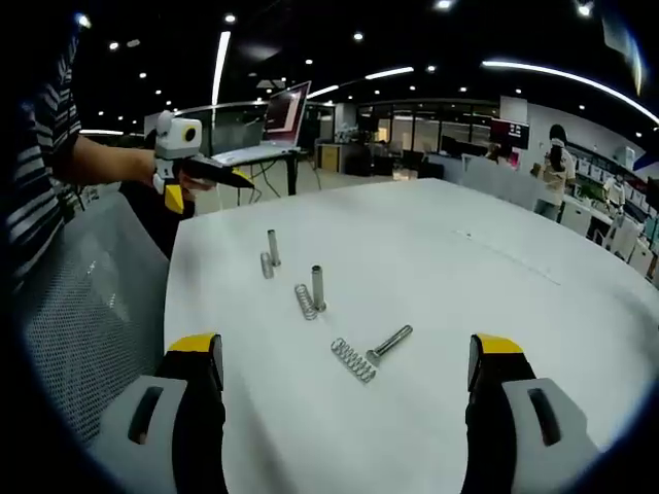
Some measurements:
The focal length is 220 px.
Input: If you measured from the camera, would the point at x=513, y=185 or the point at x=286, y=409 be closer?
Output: point at x=286, y=409
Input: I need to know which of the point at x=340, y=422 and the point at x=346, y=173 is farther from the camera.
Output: point at x=346, y=173
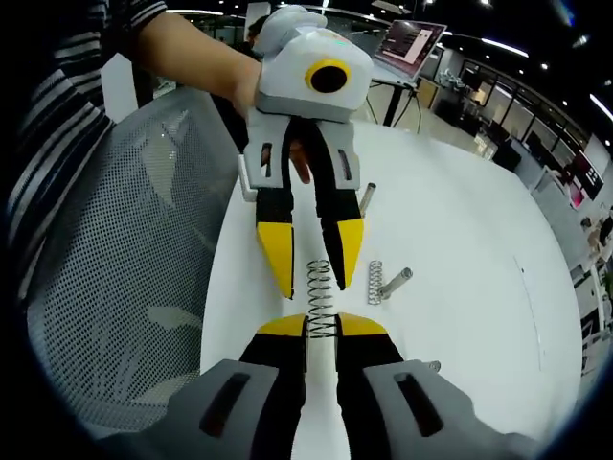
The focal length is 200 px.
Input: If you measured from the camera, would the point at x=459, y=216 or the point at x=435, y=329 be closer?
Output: point at x=435, y=329
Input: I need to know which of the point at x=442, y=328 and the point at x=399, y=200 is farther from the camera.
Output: point at x=399, y=200
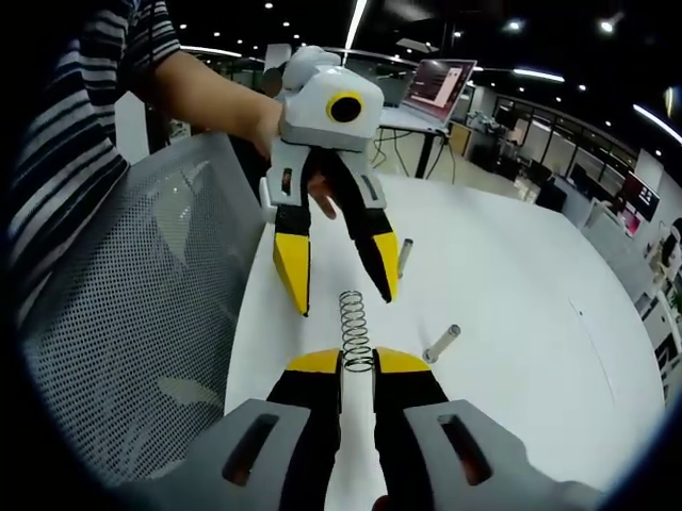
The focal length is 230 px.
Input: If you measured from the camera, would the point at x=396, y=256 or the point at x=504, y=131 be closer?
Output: point at x=396, y=256
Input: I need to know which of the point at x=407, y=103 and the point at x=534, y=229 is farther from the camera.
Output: point at x=407, y=103
